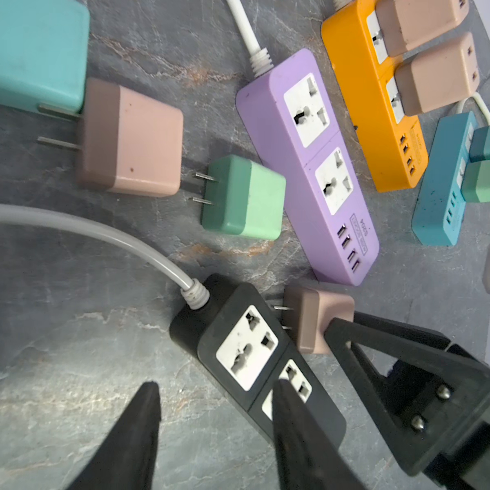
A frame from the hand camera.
(1) Judging by the image, how wide do you think the green loose plug at 242,198 is?
Options: 2.0 inches | 3.1 inches | 0.8 inches | 1.3 inches
Solution: 2.0 inches
(2) Looking at this photo, what's the depth of the brown-pink loose plug at 130,139?
Options: 8.2 inches | 4.8 inches | 2.7 inches
Solution: 4.8 inches
(3) depth from camera for the teal loose plug at 14,46
Options: 3.8 inches | 1.9 inches
Solution: 3.8 inches
